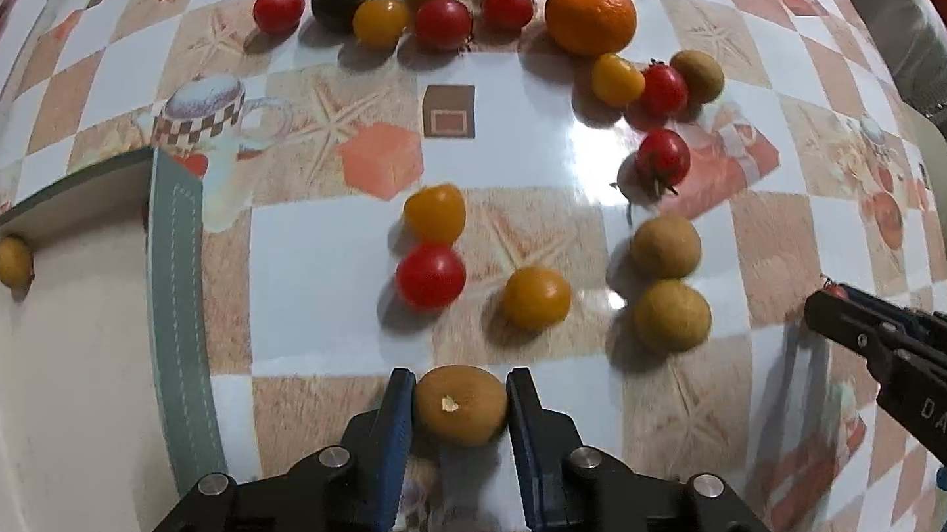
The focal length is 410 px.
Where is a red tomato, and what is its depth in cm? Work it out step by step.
Location: (430, 276)
Edge pixels: (395, 276), (465, 276)
Size in pixels = 465 - 395 = 70 px
Real size ≈ 2.1 cm
Depth = focal length * real size / size in pixels = 410 * 2.1 / 70 = 12.3 cm
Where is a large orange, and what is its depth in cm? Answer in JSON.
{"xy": [590, 15], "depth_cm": 13.0}
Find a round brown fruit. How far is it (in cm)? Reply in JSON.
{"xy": [459, 403], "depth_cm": 10.5}
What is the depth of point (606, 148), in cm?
15.0
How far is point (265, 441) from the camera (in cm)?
12.7
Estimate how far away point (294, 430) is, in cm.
12.8
